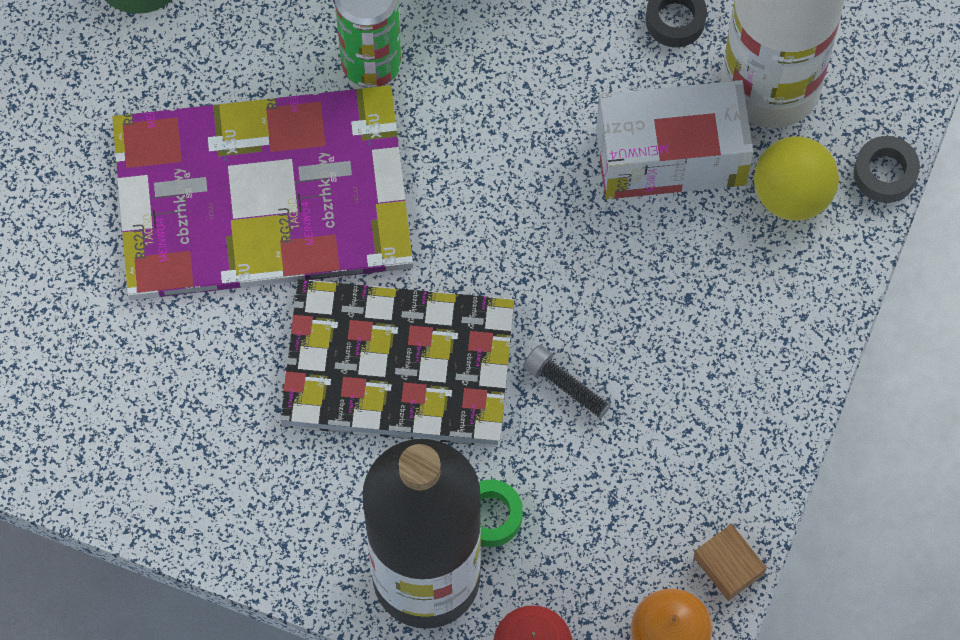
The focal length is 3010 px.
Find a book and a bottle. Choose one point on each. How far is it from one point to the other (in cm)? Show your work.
Book: at (261, 192), depth ≈ 255.8 cm
Bottle: at (423, 532), depth ≈ 221.0 cm
Difference across the image ≈ 30.1 cm
Depth difference = 255.8 − 221.0 = 34.8 cm
Total distance = √(difference across the image² + depth difference²) = √(30.1² + 34.8²) = 46.0 cm
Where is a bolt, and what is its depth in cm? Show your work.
Position in the image: (564, 380)
Edges: (529, 354), (606, 412)
Size in pixels = √((606 − 529)² + (412 − 354)²) = 96 px
Physical size ≈ 8.0 cm
Distance from the camera = focal length × physical size ÷ size in pixels = 3010 × 8.0 ÷ 96 = 250.8 cm
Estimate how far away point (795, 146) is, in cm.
251.4
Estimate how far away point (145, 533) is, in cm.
247.0
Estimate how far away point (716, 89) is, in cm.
252.3
